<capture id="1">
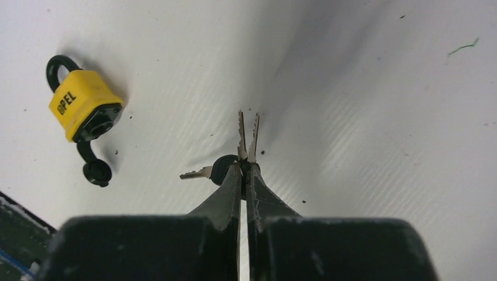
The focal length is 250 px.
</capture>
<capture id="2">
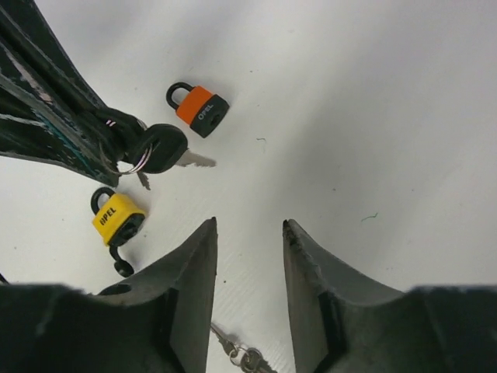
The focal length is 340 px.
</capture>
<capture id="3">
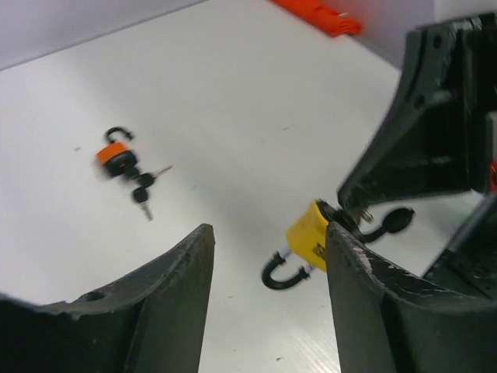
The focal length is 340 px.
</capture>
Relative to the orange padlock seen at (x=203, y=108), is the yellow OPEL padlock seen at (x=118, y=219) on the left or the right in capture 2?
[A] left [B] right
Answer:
A
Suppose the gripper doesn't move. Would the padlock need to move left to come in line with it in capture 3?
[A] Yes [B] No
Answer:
B
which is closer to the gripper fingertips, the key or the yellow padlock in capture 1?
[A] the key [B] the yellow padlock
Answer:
A
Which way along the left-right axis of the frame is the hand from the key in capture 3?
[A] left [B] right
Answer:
B
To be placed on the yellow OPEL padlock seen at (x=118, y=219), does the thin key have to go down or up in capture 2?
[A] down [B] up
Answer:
A
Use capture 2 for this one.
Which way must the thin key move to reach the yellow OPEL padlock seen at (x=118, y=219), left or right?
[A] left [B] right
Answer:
A
